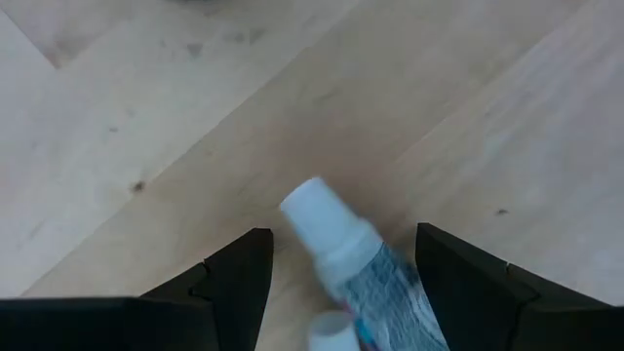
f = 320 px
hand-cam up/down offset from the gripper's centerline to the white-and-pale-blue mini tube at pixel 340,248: down: 1 millimeter
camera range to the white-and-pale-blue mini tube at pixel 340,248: 103 millimeters
